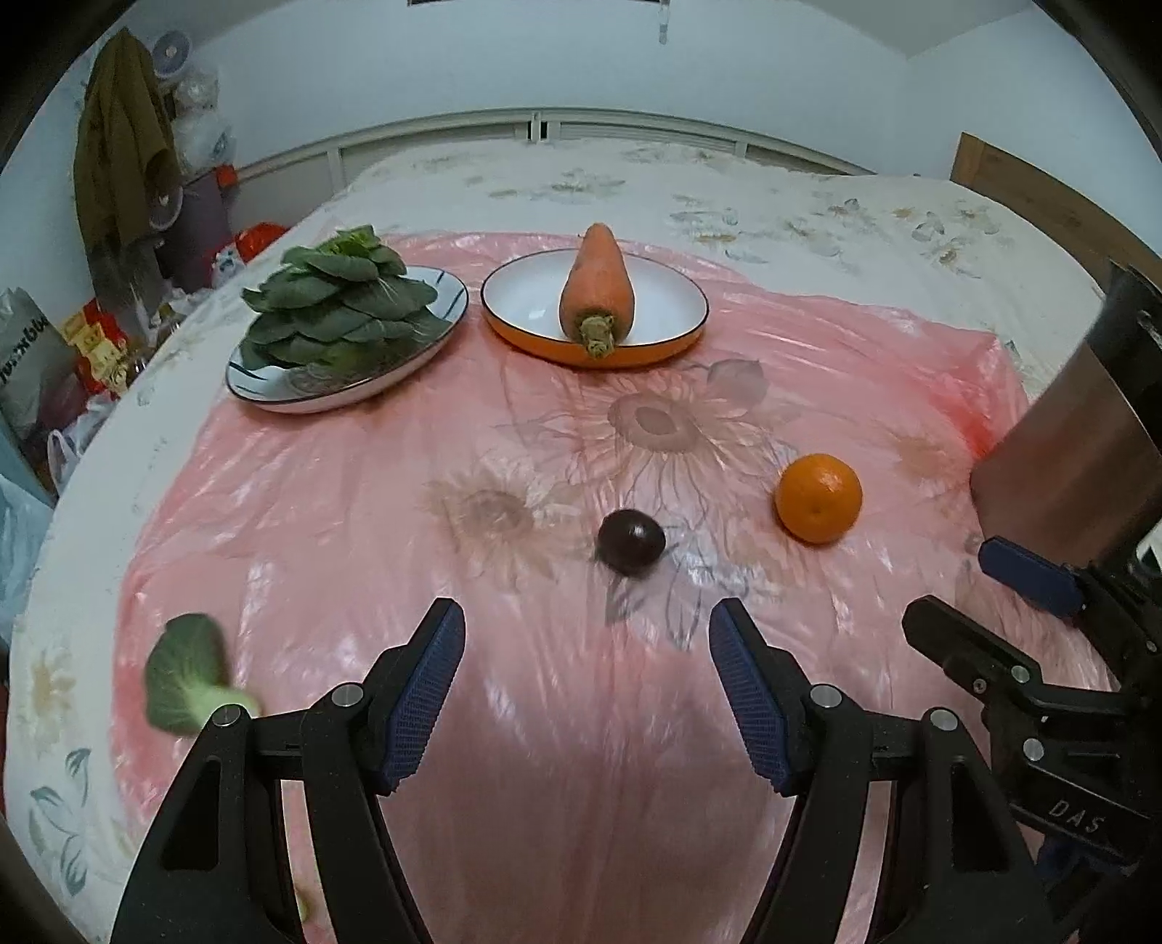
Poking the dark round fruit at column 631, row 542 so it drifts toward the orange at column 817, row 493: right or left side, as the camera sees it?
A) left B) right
A
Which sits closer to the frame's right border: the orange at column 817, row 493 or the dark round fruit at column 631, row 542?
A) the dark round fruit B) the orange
B
